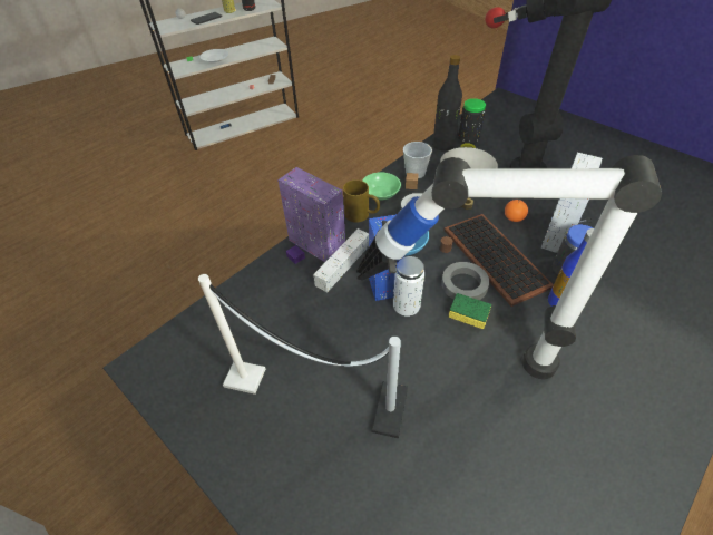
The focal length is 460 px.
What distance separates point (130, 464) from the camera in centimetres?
158.3

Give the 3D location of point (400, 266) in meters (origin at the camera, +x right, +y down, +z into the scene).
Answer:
(0.097, -0.001, 1.023)

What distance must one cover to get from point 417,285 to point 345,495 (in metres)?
0.447

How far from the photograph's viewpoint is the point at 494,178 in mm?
685

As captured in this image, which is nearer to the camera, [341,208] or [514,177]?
[514,177]

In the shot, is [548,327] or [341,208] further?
[341,208]

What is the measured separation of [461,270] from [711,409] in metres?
0.589

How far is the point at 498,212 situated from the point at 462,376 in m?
0.563

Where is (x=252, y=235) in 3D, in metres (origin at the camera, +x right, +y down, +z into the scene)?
(-0.524, -0.160, 2.321)

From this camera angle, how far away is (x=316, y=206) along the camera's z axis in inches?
43.30

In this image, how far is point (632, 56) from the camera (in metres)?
1.474

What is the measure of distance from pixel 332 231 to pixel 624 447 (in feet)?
2.540

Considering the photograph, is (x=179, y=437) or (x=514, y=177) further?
(x=179, y=437)

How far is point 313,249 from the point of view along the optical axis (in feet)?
4.056

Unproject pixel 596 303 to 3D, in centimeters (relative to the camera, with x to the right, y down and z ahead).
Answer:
(58.6, 8.8, 112.7)

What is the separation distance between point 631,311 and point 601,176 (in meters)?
0.611

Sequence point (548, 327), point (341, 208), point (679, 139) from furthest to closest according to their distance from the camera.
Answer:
point (679, 139) > point (341, 208) > point (548, 327)

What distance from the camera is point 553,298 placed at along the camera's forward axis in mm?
1109

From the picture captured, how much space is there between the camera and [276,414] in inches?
37.74

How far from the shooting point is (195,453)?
90.9 cm

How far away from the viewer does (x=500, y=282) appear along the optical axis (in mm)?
1161

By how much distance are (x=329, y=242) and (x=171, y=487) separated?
1.025m

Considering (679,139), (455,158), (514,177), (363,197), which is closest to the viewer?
(514,177)
